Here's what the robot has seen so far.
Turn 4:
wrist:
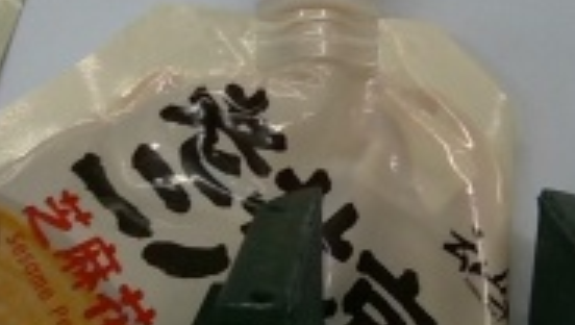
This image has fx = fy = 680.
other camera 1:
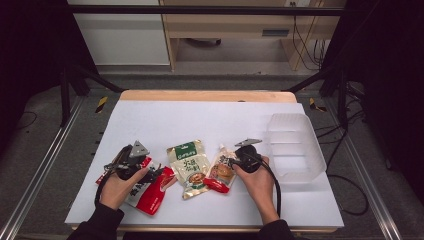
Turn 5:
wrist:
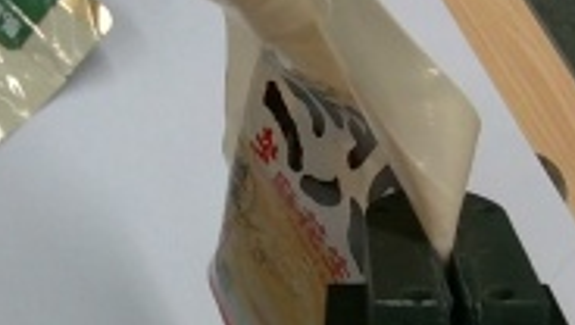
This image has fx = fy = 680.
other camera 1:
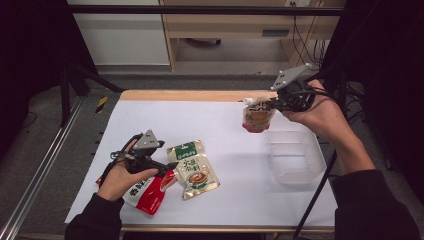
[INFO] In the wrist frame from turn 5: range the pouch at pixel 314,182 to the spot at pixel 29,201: 0.259 m
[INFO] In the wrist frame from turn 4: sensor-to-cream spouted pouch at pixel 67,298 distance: 0.101 m
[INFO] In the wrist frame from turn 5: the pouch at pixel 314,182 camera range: 0.128 m
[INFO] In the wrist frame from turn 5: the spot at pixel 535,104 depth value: 0.482 m
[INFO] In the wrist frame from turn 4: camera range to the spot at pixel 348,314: 0.095 m
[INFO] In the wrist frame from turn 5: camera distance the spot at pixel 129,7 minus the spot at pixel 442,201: 0.318 m
